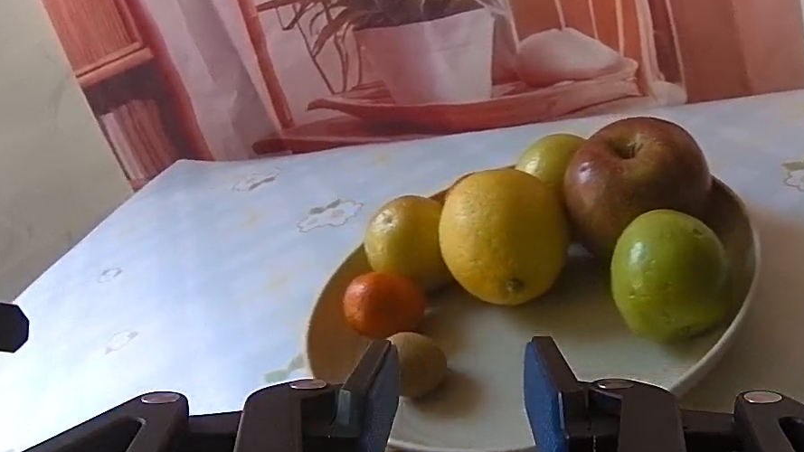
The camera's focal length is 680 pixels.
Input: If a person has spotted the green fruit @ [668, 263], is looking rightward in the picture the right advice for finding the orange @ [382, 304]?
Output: No
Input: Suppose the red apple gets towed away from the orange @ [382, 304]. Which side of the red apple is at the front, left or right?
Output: Right
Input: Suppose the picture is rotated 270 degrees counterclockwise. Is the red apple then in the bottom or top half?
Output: Bottom
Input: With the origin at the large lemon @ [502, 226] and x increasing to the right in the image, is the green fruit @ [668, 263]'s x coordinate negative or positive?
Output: Positive
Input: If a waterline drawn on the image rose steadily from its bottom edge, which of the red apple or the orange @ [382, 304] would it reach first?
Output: The orange
